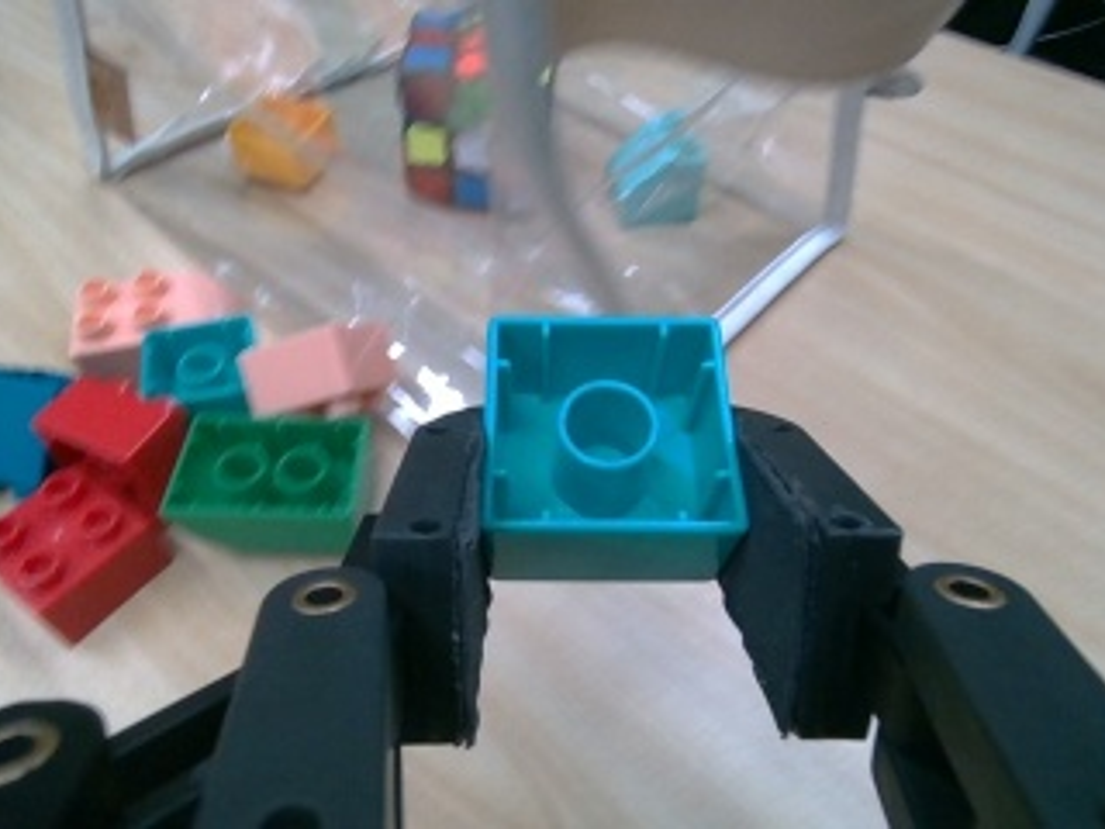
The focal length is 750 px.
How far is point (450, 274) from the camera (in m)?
0.281
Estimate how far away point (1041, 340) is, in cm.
27.5
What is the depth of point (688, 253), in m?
0.296
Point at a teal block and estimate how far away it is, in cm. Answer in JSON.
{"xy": [609, 478], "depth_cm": 9.1}
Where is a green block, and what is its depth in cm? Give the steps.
Location: (271, 481)
Edges: (171, 481), (364, 486)
Apparent size = sqrt((364 - 171)^2 + (486 - 481)^2) = 193 px
Physical size: about 4.9 cm
Depth = focal length * physical size / apparent size = 750 * 4.9 / 193 = 19.0 cm
